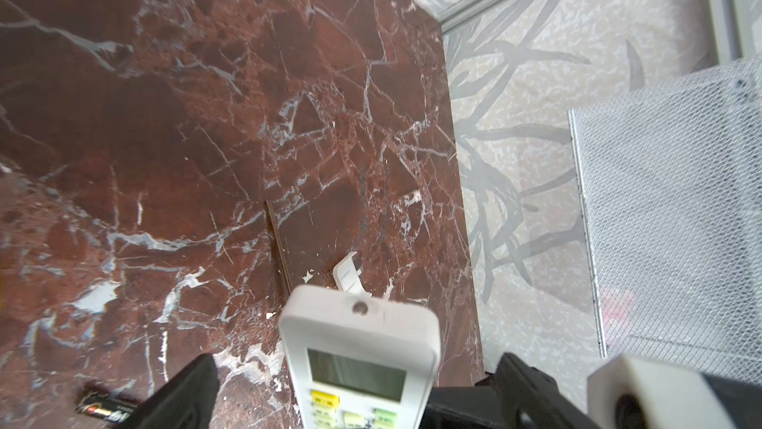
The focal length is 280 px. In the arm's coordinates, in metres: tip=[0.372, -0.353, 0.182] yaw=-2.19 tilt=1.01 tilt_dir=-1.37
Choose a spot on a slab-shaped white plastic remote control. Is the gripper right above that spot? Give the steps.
Slab-shaped white plastic remote control: at (361, 337)
Where the gripper would land: (341, 369)
Offset right in the picture: about -0.003 m
Offset up in the picture: about 0.011 m
Picture right, in the arm's axes = (cos(yaw), sin(yaw)) = (cos(-2.19), sin(-2.19)) = (-0.580, -0.814)
Picture up, in the arm's axes = (-sin(yaw), cos(yaw)) = (0.814, -0.580)
Move = offset right * picture right + offset up * picture up = -0.003 * (-0.580, -0.814) + 0.011 * (0.814, -0.580) = (0.011, -0.004) m
Goal = tip + move = (0.372, -0.353) + (0.011, -0.004) = (0.383, -0.357) m
Length of the move = sqrt(0.011^2 + (-0.004)^2) = 0.012 m
Lined up (within 0.02 m)? 0.012 < 0.02, so yes
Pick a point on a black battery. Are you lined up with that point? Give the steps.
Black battery: at (105, 408)
Where the gripper would land: (341, 369)
Offset right in the picture: about -0.039 m
Offset up in the picture: about -0.041 m
Picture right, in the arm's axes = (cos(yaw), sin(yaw)) = (cos(-2.19), sin(-2.19)) = (-0.580, -0.814)
Picture up, in the arm's axes = (-sin(yaw), cos(yaw)) = (0.814, -0.580)
Move = offset right * picture right + offset up * picture up = -0.039 * (-0.580, -0.814) + (-0.041) * (0.814, -0.580) = (-0.011, 0.056) m
Goal = tip + move = (0.372, -0.353) + (-0.011, 0.056) = (0.361, -0.297) m
Length of the move = sqrt((-0.011)^2 + 0.056^2) = 0.057 m
Lined up (within 0.02 m)? 0.057 >= 0.02, so no
